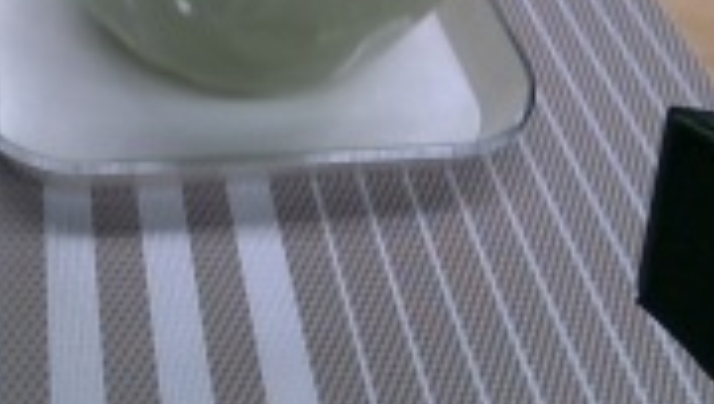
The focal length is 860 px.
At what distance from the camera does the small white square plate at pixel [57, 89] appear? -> Around 21.7 cm.
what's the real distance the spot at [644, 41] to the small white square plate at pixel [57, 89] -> Around 18.8 cm.
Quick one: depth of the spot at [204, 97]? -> Around 23.0 cm.
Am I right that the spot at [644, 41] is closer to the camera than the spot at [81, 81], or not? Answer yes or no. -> No.
